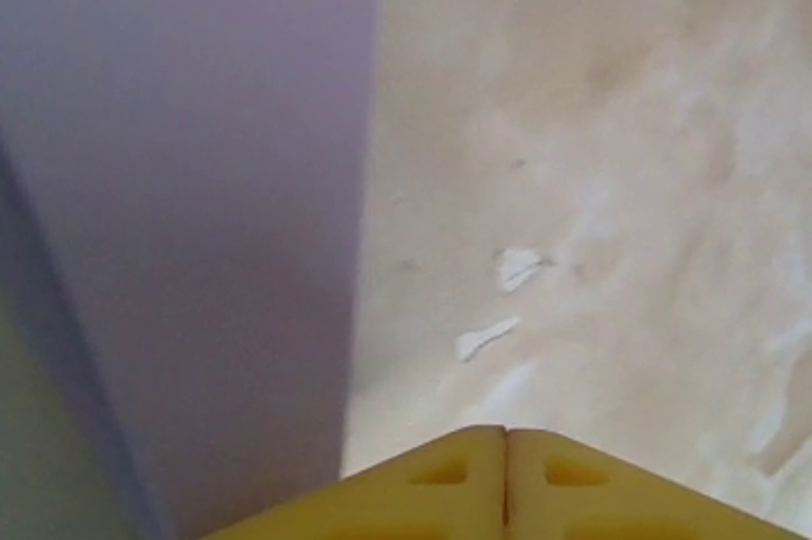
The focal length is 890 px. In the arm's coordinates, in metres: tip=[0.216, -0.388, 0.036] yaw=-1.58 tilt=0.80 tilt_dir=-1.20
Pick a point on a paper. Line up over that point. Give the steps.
Paper: at (175, 5)
Going straight down, the gripper lands at: (383, 403)
Offset right in the image ≈ -0.023 m
Offset up in the image ≈ 0.049 m
Image right, in the arm's axes = (cos(yaw), sin(yaw)) = (cos(-1.58), sin(-1.58)) = (-0.009, -1.000)
Image up, in the arm's axes = (-sin(yaw), cos(yaw)) = (1.000, -0.009)
Move = offset right · image right + offset up · image up = -0.023 · (-0.009, -1.000) + 0.049 · (1.000, -0.009) = (0.049, 0.023) m
Target = tip + move = (0.216, -0.388) + (0.049, 0.023) = (0.265, -0.365) m
Length of the move = √(0.049² + 0.023²) = 0.054 m
Lined up to begin with (within 0.02 m)? 0.054 ≥ 0.02, so no
